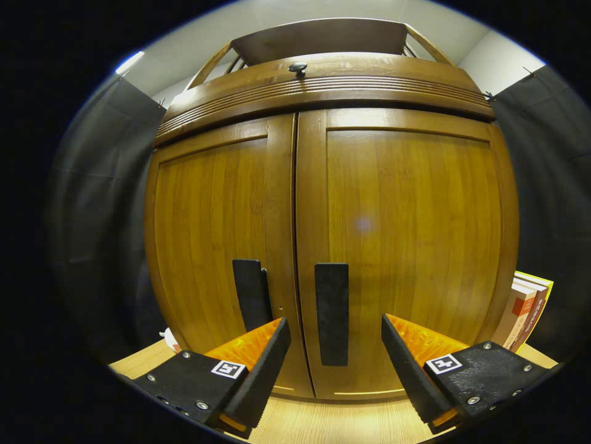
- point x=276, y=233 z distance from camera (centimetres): 21.3
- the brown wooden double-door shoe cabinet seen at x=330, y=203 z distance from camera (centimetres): 20.2
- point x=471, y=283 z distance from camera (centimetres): 15.4
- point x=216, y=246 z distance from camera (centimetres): 23.8
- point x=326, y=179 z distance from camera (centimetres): 20.3
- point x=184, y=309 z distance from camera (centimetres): 26.5
